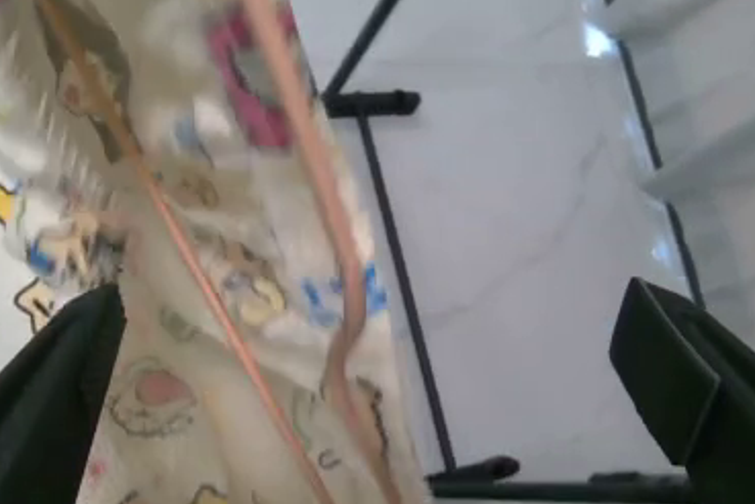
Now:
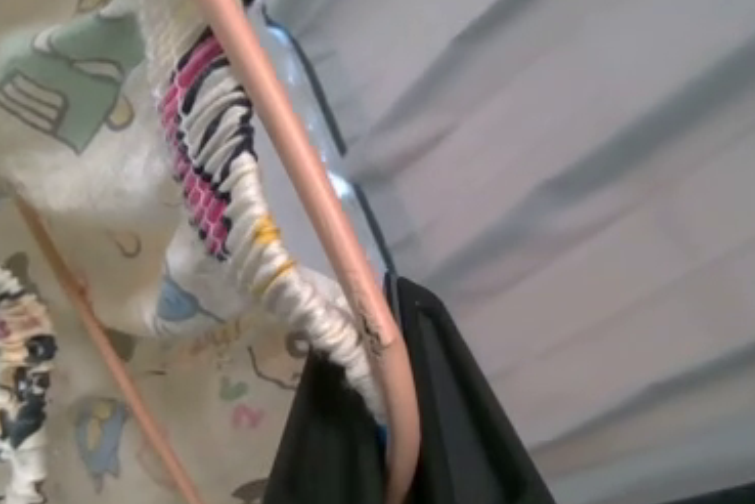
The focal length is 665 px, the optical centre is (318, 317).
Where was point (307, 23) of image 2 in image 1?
out of view
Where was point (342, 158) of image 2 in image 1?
[607, 8]
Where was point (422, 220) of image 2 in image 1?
[697, 86]
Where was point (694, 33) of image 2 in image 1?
out of view
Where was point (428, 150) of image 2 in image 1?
out of view
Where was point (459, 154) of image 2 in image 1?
out of view
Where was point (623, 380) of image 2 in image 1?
out of view
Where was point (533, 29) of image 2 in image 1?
out of view
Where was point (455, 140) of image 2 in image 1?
out of view
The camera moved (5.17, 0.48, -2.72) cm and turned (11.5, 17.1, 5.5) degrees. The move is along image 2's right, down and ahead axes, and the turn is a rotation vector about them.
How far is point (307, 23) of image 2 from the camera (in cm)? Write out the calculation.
Match in image 1: out of view, so can't triangulate
Depth ~ 184.2 cm
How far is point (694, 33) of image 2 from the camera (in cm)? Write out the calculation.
Match in image 1: out of view, so can't triangulate
Depth ~ 112.4 cm
